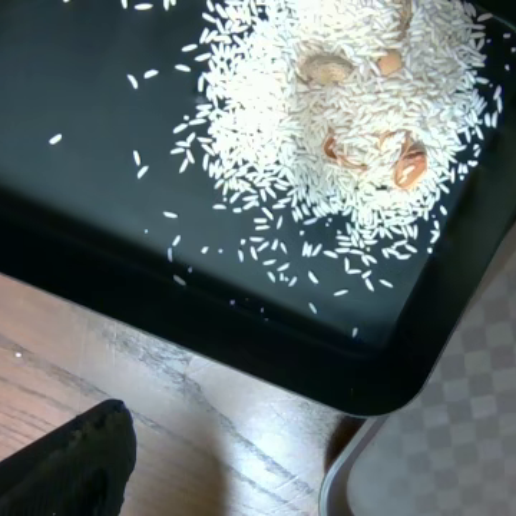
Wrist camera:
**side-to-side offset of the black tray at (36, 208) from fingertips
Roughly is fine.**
13 centimetres left.

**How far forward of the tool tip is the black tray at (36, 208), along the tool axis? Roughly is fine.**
Around 13 centimetres forward.

